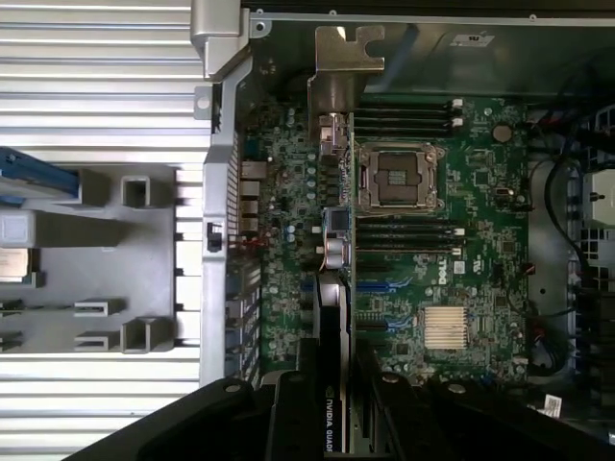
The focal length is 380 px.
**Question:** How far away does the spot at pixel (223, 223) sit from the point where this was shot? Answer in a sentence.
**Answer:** The spot at pixel (223, 223) lies at roughly 10.0 inches from the camera.

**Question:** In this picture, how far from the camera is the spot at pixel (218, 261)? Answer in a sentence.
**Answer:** In camera coordinates, the spot at pixel (218, 261) has a depth of 10.0 inches.

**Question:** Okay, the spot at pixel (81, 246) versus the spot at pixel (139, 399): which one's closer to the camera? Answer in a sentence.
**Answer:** Looking at the spot at pixel (81, 246) and the spot at pixel (139, 399), the camera sits closer to the spot at pixel (81, 246).

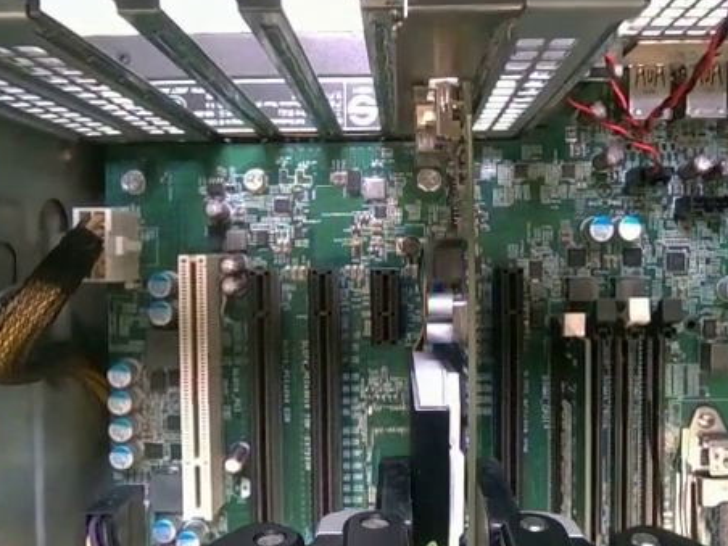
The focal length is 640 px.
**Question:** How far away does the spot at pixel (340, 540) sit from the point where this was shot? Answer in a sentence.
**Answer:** The spot at pixel (340, 540) lies at roughly 4.5 inches from the camera.

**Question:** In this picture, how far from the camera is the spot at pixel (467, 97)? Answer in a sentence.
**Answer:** In camera coordinates, the spot at pixel (467, 97) has a depth of 5.6 inches.

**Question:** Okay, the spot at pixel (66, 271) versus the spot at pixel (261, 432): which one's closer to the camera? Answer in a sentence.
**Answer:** Looking at the spot at pixel (66, 271) and the spot at pixel (261, 432), the camera sits closer to the spot at pixel (66, 271).

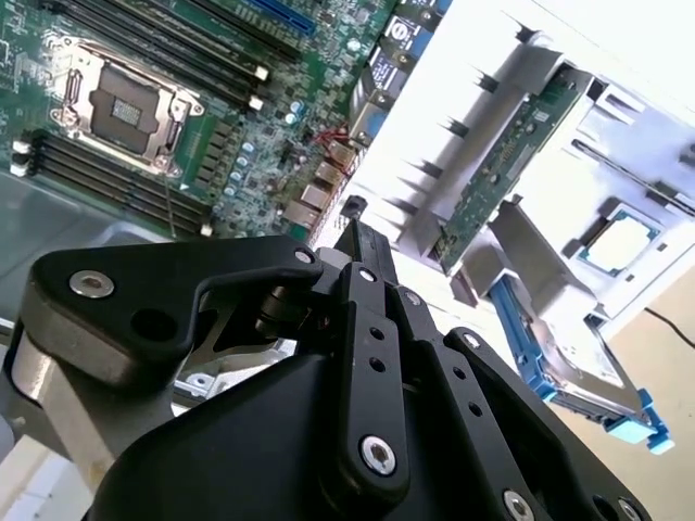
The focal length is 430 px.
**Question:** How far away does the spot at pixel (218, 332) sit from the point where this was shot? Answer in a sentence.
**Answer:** The spot at pixel (218, 332) lies at roughly 3.8 inches from the camera.

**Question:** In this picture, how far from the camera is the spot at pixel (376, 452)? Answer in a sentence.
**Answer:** In camera coordinates, the spot at pixel (376, 452) has a depth of 2.5 inches.

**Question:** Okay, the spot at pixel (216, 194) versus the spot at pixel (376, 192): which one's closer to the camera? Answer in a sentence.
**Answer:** Looking at the spot at pixel (216, 194) and the spot at pixel (376, 192), the camera sits closer to the spot at pixel (376, 192).

